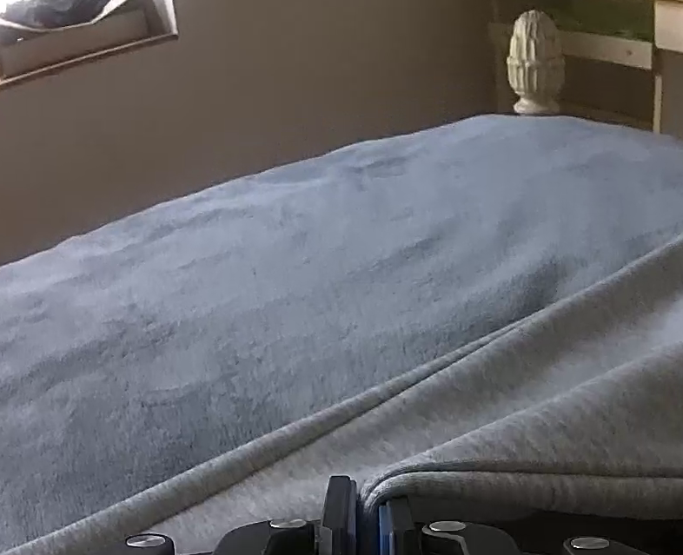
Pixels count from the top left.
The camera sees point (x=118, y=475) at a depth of 294 mm.
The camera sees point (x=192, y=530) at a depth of 250 mm.
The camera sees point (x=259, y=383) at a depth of 347 mm.
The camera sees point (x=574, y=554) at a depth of 87 mm.
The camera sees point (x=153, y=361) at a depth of 383 mm.
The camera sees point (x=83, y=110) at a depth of 1166 mm.
